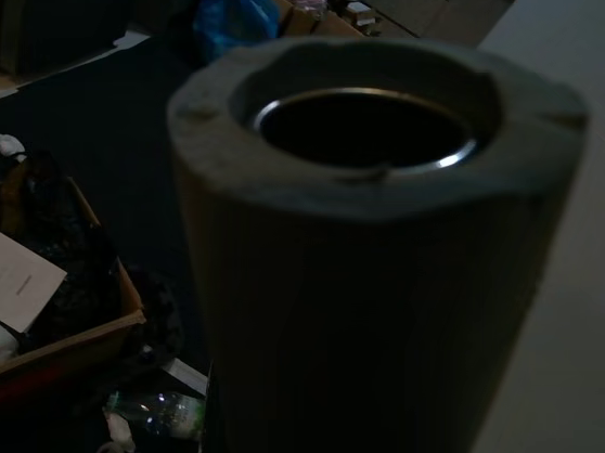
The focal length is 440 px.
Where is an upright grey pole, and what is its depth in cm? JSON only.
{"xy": [367, 248], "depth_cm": 6.3}
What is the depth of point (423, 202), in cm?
6.0
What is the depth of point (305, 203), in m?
0.062
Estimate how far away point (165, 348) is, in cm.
71.5
